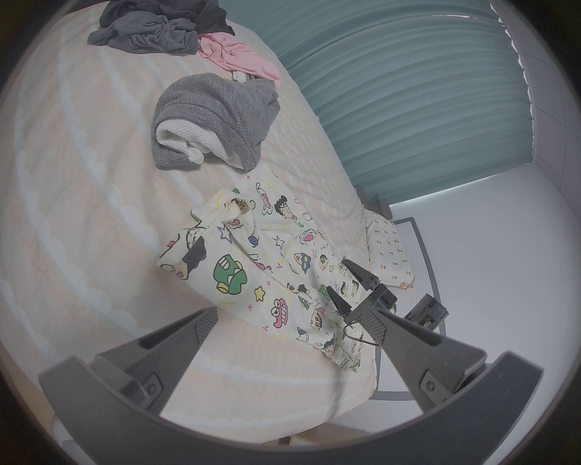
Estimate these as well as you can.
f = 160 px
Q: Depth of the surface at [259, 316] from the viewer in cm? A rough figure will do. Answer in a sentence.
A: The distance from the camera to the surface at [259, 316] is 20 cm.
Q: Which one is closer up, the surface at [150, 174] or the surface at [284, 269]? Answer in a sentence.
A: In the depth comparison of the surface at [150, 174] and the surface at [284, 269], the closer one is the surface at [150, 174].
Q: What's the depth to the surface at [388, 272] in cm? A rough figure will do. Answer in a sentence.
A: The surface at [388, 272] appears at a camera distance of 93 cm.
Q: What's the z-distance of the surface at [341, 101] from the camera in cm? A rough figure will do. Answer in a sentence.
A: The depth of the surface at [341, 101] is 103 cm.
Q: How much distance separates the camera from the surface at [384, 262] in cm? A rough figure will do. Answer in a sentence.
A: The picture puts the surface at [384, 262] at a depth of 96 cm.
